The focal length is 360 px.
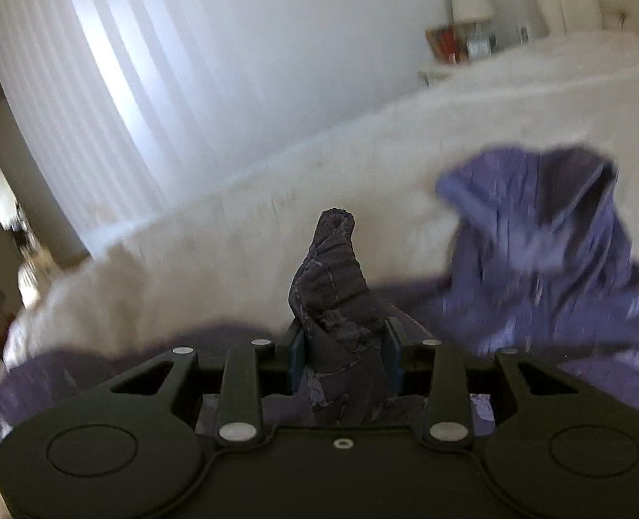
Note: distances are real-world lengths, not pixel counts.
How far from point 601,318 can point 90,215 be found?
2.004 m

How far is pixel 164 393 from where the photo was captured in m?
0.069

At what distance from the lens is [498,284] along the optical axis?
11.69 inches

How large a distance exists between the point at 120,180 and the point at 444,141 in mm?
1378

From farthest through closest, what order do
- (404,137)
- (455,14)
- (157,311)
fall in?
(455,14), (404,137), (157,311)

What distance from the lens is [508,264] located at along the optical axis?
305 mm

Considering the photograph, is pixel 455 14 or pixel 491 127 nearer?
pixel 491 127

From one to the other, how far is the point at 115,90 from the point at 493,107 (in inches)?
50.74

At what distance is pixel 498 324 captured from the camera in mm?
273

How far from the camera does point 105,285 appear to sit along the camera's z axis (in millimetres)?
528

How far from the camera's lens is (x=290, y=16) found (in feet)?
3.846

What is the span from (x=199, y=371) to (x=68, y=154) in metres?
1.792

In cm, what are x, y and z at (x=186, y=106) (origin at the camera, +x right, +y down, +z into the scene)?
(-51.7, -57.1, 122.0)

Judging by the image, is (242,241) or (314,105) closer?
(242,241)

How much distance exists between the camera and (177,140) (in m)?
1.273

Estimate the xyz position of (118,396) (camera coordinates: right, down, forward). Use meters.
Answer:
(-0.043, 0.029, 0.064)

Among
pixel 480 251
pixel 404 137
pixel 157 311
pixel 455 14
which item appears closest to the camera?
pixel 480 251

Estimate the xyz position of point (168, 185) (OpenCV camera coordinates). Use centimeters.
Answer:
(-61.8, -29.0, 135.5)

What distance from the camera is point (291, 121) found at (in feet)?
4.524

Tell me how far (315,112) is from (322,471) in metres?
1.489

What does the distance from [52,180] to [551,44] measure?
7.406ft

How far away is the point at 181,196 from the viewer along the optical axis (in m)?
1.391

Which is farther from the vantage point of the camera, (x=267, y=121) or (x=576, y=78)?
(x=267, y=121)
